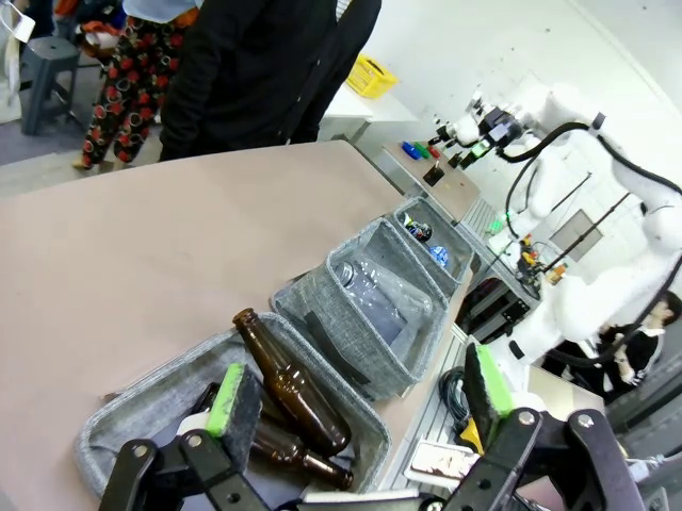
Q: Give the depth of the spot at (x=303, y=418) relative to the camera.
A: 39.3 cm
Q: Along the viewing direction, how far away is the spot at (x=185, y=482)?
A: 8.8 cm
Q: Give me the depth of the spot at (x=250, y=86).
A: 80.4 cm
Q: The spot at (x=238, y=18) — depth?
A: 66.3 cm
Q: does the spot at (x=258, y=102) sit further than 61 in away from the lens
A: No
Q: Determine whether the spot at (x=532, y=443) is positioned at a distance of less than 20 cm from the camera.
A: Yes
